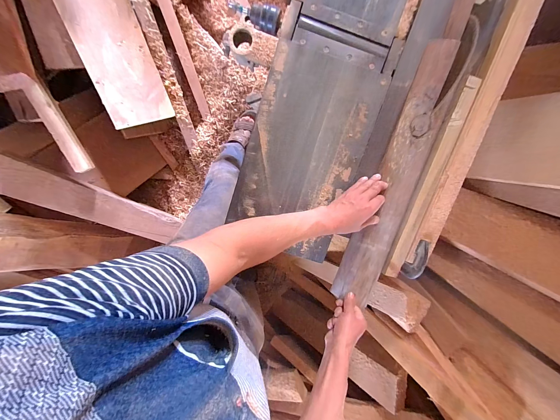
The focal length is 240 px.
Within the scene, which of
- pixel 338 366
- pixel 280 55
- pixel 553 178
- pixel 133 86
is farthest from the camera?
pixel 133 86

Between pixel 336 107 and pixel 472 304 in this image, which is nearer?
pixel 336 107

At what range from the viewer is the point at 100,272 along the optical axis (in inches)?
7.79

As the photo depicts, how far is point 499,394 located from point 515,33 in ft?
2.620

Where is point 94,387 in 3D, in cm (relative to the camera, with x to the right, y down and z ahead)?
(-10.6, 10.2, 13.8)

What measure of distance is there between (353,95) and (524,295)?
0.614 m

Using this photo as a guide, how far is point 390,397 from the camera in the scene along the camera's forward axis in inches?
27.83

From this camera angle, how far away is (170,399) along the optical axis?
0.192 metres

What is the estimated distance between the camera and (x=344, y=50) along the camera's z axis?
20.87 inches

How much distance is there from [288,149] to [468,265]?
0.590 meters

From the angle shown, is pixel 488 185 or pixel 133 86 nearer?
pixel 488 185

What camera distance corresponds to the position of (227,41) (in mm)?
694

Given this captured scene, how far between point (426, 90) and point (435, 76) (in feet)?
0.102

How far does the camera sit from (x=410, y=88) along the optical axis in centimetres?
53.4

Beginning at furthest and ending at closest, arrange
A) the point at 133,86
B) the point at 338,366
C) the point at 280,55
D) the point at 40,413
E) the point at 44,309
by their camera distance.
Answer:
1. the point at 133,86
2. the point at 280,55
3. the point at 338,366
4. the point at 44,309
5. the point at 40,413

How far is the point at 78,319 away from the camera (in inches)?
5.92

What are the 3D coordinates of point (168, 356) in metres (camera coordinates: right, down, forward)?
(-0.105, 0.139, 0.227)

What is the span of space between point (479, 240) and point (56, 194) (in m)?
1.330

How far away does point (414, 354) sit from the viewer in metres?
0.656

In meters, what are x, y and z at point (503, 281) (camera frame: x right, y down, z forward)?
(0.558, 0.178, 0.601)

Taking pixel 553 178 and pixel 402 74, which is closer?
pixel 402 74

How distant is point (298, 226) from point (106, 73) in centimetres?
87.5

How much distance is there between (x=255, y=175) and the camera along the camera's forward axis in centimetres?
56.9
